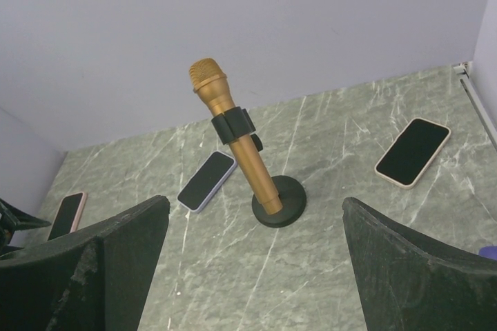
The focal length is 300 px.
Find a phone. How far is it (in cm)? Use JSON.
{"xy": [403, 163], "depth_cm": 54.7}
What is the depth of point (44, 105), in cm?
81.8
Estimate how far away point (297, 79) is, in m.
0.707
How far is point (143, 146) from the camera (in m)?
0.840
